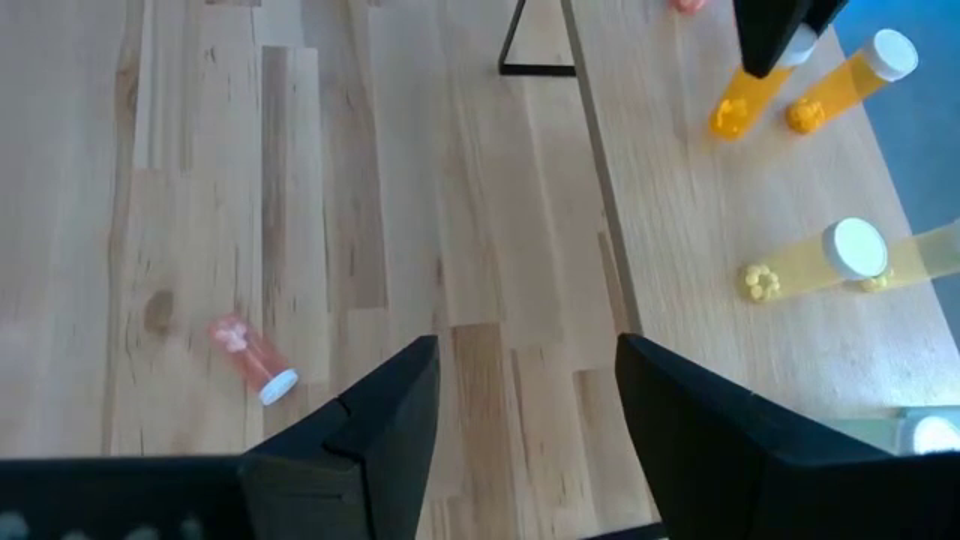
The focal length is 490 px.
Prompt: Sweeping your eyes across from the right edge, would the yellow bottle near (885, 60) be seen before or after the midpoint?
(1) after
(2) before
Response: (2)

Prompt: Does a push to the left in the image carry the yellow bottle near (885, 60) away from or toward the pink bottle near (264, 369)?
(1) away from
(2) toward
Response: (2)

